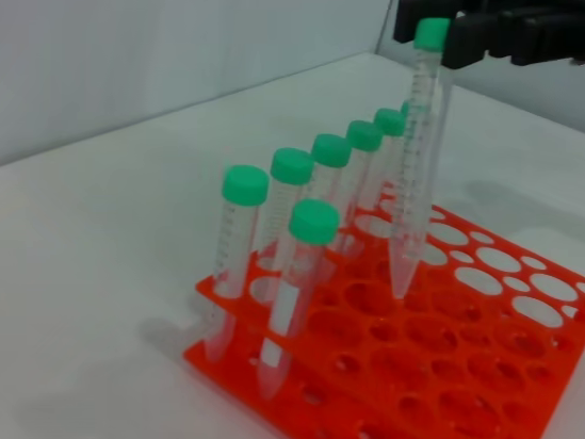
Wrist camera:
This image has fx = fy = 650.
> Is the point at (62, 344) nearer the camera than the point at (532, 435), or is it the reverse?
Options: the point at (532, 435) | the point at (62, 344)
the point at (532, 435)
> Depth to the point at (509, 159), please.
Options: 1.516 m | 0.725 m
0.725 m
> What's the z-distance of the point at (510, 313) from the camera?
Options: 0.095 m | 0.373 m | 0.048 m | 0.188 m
0.373 m
